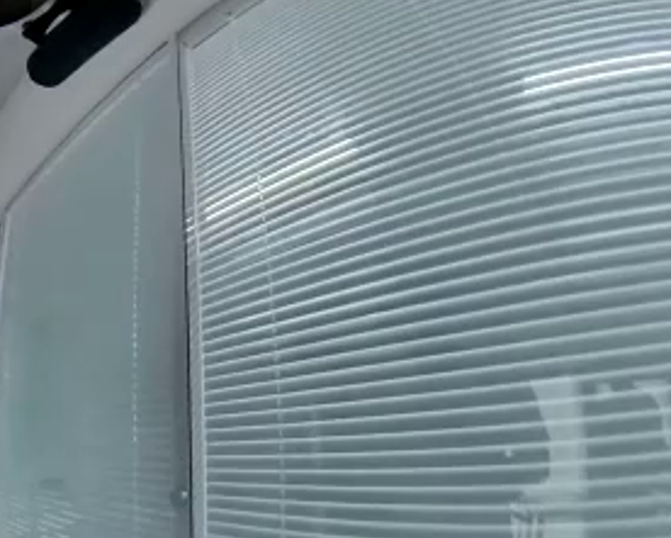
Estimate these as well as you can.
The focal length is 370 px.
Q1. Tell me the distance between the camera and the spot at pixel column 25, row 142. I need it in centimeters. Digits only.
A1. 138.9

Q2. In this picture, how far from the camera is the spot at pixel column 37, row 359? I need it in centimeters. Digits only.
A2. 84.1

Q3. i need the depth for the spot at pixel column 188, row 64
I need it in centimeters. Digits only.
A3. 95.6

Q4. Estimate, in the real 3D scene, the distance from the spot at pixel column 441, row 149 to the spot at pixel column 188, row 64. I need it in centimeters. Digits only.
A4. 74.0

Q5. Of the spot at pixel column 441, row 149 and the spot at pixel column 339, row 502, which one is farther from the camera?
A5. spot at pixel column 441, row 149

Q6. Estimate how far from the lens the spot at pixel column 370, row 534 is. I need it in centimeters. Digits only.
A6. 41.3

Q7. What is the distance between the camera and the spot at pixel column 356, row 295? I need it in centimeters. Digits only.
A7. 55.3

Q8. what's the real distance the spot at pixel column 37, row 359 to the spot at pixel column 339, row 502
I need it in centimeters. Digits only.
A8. 99.0

